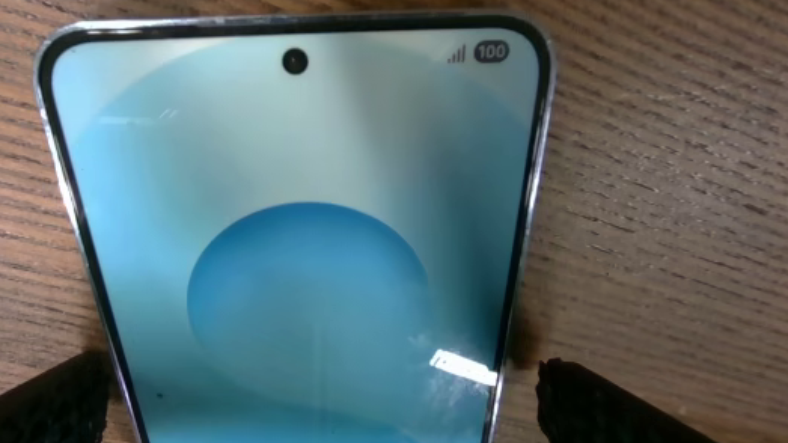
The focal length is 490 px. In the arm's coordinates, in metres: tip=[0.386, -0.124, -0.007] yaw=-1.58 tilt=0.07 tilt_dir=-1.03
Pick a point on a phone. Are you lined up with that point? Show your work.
Phone: at (300, 285)
Where the gripper would land: (327, 384)
Gap right in the image ≈ -0.005 m
Gap up in the image ≈ 0.024 m
Image right, in the arm's axes = (cos(yaw), sin(yaw)) = (cos(-1.58), sin(-1.58)) = (-0.009, -1.000)
Image up, in the arm's axes = (-sin(yaw), cos(yaw)) = (1.000, -0.009)
Move = gap right × image right + gap up × image up = -0.005 × (-0.009, -1.000) + 0.024 × (1.000, -0.009) = (0.024, 0.005) m
Goal = tip + move = (0.386, -0.124) + (0.024, 0.005) = (0.410, -0.119) m
Distance to move = √(0.024² + 0.005²) = 0.025 m
Lined up (within 0.02 m)? 0.025 ≥ 0.02, so no
